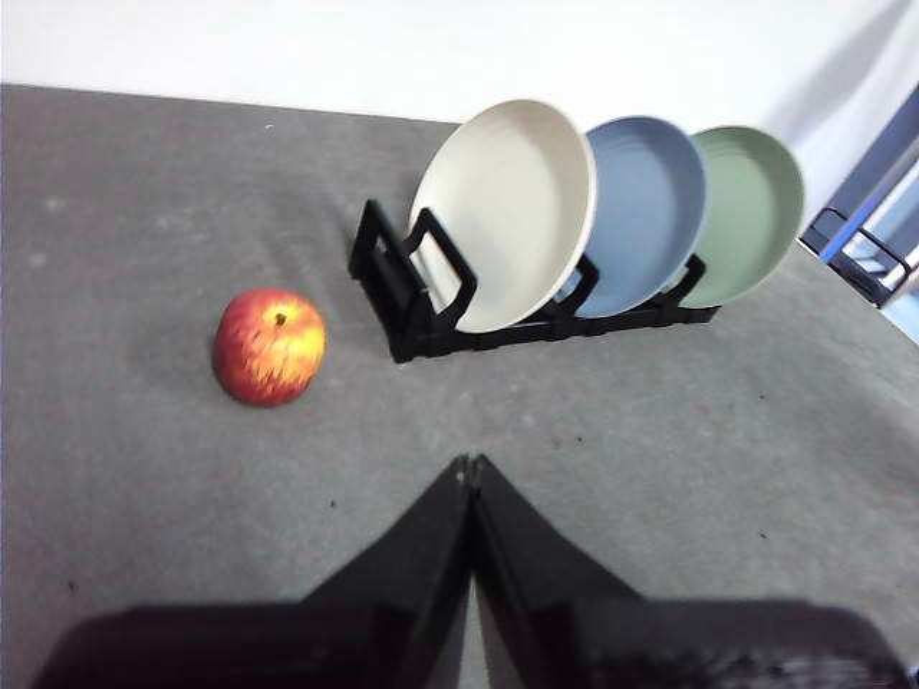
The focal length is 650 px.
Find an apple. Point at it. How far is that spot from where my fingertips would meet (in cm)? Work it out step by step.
Where the fingertips would meet: pixel (469, 477), depth ~ 13.3 cm
Apple: pixel (269, 343), depth ~ 42.0 cm
Ahead = object depth - fingertip depth = 42.0 - 13.3 = 28.7 cm
Right of the fingertips ~ -12.9 cm
Down from the fingertips ~ -2.8 cm
Straight-line distance = sqrt(ahead**2 + right**2 + down**2) = sqrt(28.7**2 + (-12.9)**2 + (-2.8)**2) = 31.6 cm
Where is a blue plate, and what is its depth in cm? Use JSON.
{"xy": [652, 187], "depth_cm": 61.9}
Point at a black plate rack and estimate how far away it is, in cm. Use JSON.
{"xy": [420, 330], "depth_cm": 52.9}
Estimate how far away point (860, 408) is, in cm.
72.1
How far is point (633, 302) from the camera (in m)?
0.58
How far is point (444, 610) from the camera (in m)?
0.10
